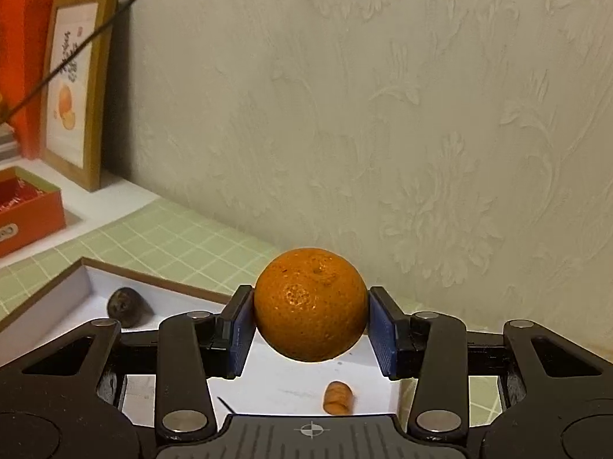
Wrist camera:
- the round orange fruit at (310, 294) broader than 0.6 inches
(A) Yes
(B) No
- A
